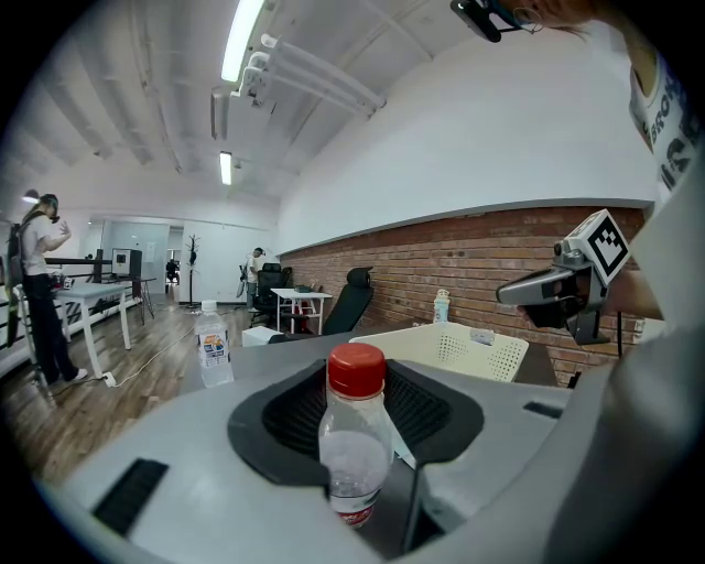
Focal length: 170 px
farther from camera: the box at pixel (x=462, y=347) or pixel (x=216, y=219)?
Pixel (x=216, y=219)
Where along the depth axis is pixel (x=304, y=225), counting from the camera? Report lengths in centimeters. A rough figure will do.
262 cm
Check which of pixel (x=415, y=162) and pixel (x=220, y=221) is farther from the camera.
Pixel (x=220, y=221)
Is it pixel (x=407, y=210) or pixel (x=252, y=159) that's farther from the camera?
Pixel (x=252, y=159)
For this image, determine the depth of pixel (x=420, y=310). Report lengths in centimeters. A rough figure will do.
112 cm
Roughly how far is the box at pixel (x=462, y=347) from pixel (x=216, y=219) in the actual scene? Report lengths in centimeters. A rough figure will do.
523 cm
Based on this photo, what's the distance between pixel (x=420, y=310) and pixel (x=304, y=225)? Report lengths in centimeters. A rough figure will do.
227 cm
